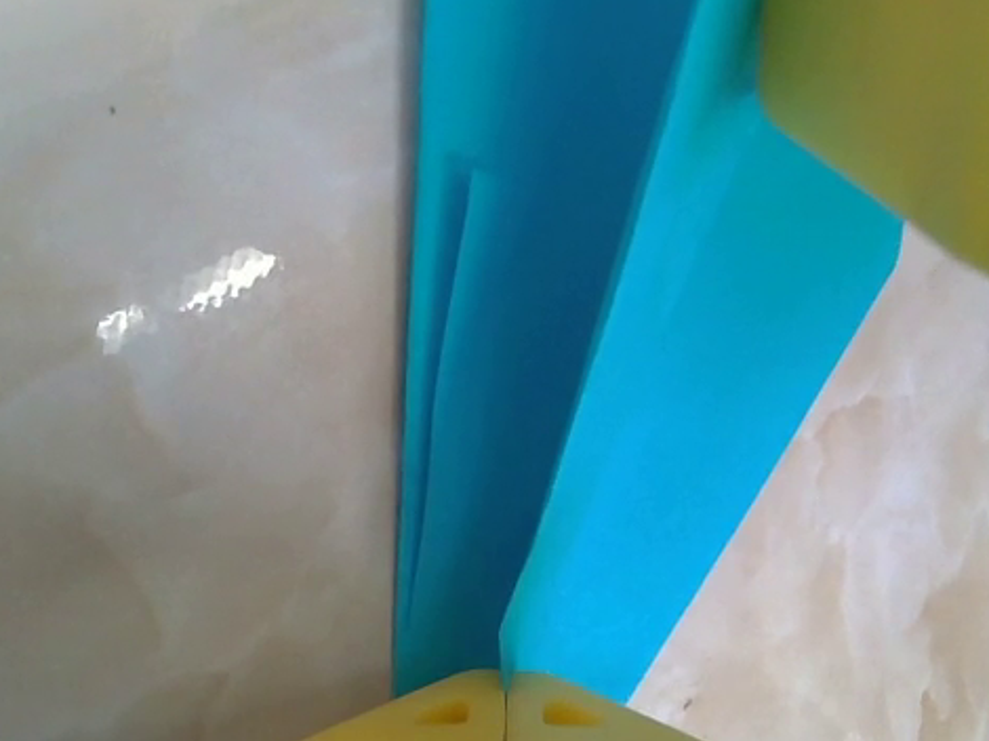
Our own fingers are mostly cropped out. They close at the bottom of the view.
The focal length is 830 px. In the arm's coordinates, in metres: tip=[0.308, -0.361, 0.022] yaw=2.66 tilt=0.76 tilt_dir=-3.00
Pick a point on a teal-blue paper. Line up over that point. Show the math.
Teal-blue paper: pixel (649, 278)
Going straight down, the gripper lands at: (482, 699)
Error right in the picture ≈ 0.019 m
Error up in the picture ≈ 0.050 m
Picture right, in the arm's axes = (cos(yaw), sin(yaw)) = (cos(2.66), sin(2.66)) = (-0.886, 0.463)
Picture up, in the arm's axes = (-sin(yaw), cos(yaw)) = (-0.463, -0.886)
Move = error right · picture right + error up · picture up = 0.019 · (-0.886, 0.463) + 0.050 · (-0.463, -0.886) = (-0.040, -0.036) m
Goal = tip + move = (0.308, -0.361) + (-0.040, -0.036) = (0.268, -0.397) m
Distance to move = √((-0.040)² + (-0.036)²) = 0.054 m
Lined up to begin with (within 0.02 m)? 0.054 ≥ 0.02, so no
